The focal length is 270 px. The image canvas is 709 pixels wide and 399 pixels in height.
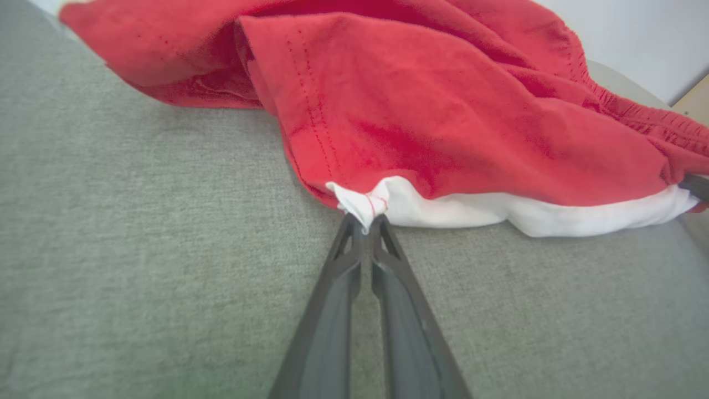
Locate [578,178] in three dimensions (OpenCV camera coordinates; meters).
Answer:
(0.122, -0.017, 0.141)

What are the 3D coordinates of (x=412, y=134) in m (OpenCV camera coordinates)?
(0.026, -0.032, 0.115)

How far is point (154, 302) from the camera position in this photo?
0.085 meters

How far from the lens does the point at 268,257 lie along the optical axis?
0.334 ft

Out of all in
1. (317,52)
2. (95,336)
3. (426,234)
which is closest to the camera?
(95,336)

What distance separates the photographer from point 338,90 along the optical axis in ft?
0.373

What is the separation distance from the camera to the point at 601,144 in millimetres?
140

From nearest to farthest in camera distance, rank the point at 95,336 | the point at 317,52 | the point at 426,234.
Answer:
the point at 95,336 < the point at 317,52 < the point at 426,234

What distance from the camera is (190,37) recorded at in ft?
0.297

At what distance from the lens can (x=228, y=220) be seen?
0.106m

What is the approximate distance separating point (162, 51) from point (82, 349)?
0.096 m

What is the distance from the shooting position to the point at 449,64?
0.383 feet

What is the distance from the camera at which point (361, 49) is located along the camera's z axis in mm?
107

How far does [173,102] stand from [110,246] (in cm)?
7.5

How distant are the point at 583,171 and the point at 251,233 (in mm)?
171

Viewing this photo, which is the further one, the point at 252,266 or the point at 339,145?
the point at 339,145

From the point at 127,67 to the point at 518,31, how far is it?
0.746ft

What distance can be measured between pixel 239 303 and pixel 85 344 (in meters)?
0.044

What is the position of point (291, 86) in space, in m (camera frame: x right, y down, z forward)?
(-0.025, -0.050, 0.110)

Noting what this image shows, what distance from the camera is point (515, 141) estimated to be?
130 millimetres

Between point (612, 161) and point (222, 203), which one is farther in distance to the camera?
point (612, 161)

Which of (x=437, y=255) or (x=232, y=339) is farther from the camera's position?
(x=437, y=255)

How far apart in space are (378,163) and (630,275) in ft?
0.543
